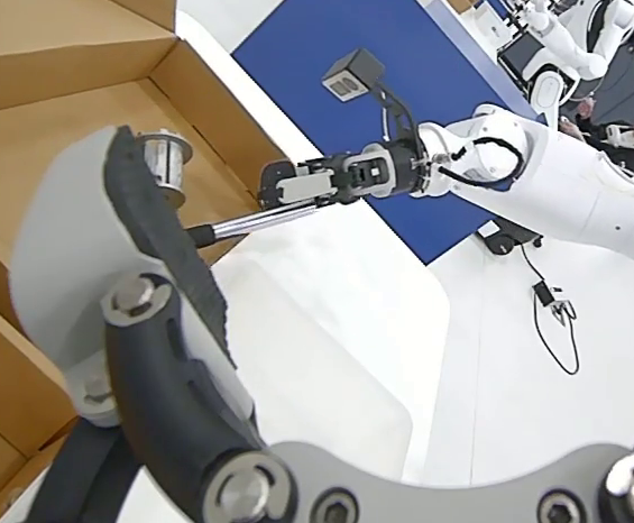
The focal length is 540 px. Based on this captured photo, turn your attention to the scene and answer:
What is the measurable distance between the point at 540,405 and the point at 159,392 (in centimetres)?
236.8

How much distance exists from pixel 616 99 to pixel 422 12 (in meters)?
3.35

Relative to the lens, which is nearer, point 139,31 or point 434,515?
point 434,515

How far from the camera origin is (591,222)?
1.667 feet

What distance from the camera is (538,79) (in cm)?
219.1

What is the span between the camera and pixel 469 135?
53.0 centimetres

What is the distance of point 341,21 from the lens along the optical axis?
971mm

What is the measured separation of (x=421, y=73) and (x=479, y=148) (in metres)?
0.53

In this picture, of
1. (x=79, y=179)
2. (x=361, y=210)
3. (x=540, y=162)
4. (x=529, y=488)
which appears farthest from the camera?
(x=361, y=210)

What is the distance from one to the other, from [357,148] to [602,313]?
290.8 centimetres

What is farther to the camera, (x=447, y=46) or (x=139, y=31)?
(x=447, y=46)

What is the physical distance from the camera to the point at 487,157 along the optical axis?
1.651 feet

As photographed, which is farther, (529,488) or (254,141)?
(254,141)

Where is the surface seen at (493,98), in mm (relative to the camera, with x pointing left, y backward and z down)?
(-329, -962, -305)

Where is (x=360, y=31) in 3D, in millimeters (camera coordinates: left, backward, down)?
(-72, -970, -427)

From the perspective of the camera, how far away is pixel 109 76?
0.56 m

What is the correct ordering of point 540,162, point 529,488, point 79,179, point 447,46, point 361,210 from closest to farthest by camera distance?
point 529,488
point 79,179
point 540,162
point 361,210
point 447,46

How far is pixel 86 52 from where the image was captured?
495 millimetres

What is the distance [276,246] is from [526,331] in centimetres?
216.2

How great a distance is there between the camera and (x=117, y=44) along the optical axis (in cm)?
51.9

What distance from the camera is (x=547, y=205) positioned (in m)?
0.51

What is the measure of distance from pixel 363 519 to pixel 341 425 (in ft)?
1.58

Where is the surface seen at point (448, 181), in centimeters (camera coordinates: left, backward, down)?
(-13.4, -55.1, -8.0)
